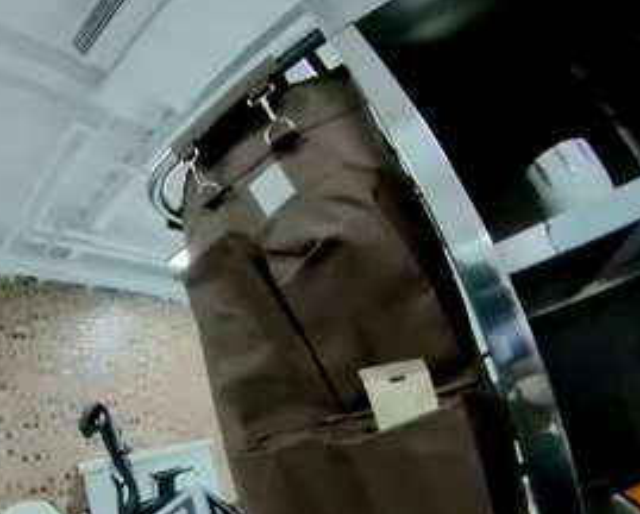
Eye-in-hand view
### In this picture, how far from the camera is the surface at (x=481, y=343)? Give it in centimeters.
23 centimetres

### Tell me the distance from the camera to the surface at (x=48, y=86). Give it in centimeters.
182 centimetres

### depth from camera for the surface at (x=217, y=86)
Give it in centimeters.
217 centimetres

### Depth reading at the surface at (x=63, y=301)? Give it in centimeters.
260 centimetres

